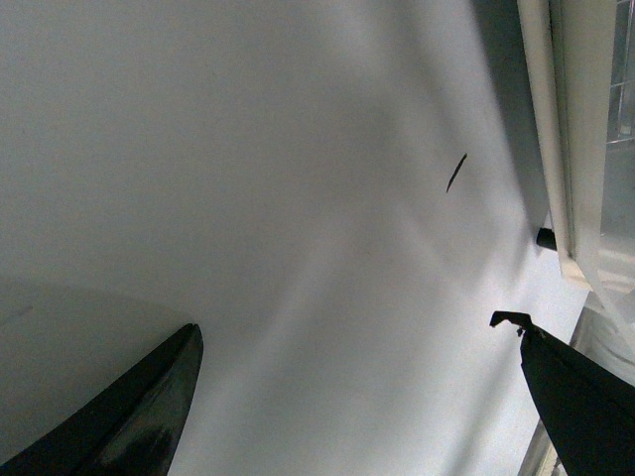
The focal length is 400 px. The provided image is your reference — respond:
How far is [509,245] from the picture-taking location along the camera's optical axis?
0.27 meters

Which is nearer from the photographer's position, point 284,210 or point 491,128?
point 284,210

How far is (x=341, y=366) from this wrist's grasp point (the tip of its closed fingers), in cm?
5.7

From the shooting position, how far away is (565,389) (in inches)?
3.25

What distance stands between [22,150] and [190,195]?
31mm

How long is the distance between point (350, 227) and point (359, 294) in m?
0.03

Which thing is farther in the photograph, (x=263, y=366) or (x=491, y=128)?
(x=491, y=128)

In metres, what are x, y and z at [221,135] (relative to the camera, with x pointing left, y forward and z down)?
(0.021, 0.089, -0.024)

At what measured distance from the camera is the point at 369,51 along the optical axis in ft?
0.38

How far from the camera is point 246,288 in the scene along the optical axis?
10.7cm

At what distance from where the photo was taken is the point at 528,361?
9.7 centimetres

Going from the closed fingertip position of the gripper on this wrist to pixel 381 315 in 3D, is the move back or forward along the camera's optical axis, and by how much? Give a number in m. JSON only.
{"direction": "forward", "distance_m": 0.064}

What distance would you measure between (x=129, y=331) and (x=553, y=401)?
94mm

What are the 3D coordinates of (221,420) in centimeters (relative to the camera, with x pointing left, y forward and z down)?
(2.7, 11.3, 5.1)

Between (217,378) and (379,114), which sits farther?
(379,114)

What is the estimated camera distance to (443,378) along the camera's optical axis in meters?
0.24

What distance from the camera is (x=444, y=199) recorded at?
0.18m

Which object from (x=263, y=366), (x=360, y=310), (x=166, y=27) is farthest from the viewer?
(x=360, y=310)

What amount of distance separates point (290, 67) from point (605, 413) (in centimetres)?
9.9

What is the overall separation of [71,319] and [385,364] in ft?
0.45

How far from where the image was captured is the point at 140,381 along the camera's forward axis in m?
0.07

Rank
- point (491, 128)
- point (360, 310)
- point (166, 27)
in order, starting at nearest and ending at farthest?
point (166, 27)
point (360, 310)
point (491, 128)

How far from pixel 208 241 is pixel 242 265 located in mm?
13

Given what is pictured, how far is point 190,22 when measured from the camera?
0.08m

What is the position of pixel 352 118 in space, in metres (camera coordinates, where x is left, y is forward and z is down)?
(-0.011, 0.119, -0.038)

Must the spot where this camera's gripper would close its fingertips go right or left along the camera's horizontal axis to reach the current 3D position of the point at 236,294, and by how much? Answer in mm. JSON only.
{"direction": "left", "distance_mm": 30}

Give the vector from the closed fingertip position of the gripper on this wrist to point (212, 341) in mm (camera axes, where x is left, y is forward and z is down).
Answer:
(36, 2, 4)
